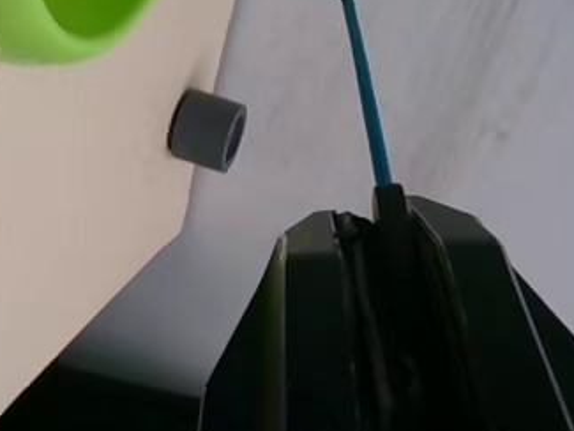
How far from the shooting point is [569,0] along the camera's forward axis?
599 millimetres

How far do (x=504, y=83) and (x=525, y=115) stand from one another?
0.04 m

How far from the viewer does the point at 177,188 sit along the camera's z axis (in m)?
0.66

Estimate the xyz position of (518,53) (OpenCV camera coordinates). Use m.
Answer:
(0.209, -0.146, 0.623)

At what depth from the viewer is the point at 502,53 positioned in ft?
2.05

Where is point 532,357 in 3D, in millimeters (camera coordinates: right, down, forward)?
(23, 13, 64)

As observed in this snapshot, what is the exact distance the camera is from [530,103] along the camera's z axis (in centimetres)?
63.8

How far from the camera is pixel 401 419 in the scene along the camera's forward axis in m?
0.07

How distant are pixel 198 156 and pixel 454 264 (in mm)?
519

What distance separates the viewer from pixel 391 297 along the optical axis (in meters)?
0.08

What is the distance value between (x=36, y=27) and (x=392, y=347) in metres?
0.12

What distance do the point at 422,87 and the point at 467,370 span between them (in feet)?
2.00

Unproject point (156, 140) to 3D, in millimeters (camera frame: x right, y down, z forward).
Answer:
(-105, -61, 558)

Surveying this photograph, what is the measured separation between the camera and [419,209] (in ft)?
0.28

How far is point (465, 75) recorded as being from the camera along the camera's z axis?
0.64 meters

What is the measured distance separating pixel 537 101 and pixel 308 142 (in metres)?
0.22

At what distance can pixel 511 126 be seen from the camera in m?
0.65

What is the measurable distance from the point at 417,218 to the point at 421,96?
589 mm
